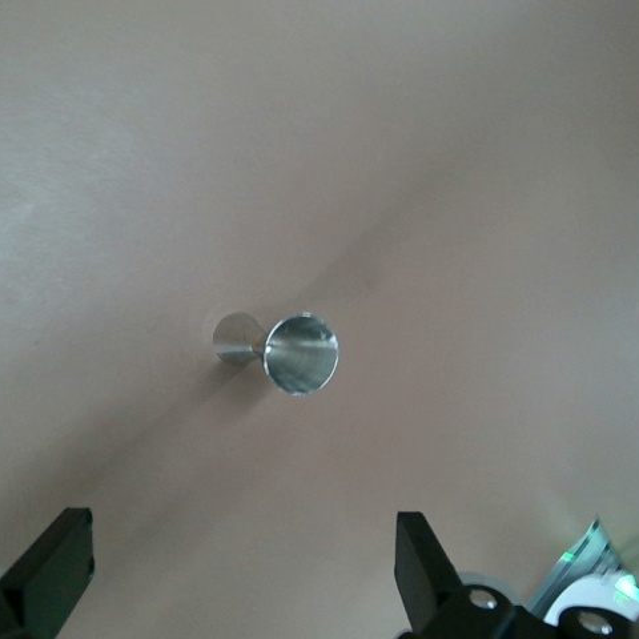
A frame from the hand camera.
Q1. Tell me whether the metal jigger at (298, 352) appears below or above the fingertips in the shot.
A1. above

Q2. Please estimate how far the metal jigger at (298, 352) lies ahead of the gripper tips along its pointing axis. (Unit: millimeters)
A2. 155

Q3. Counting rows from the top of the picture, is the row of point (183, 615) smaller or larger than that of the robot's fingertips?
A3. larger

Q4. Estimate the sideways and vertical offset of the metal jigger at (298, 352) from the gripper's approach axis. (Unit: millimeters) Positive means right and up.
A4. 22, 32

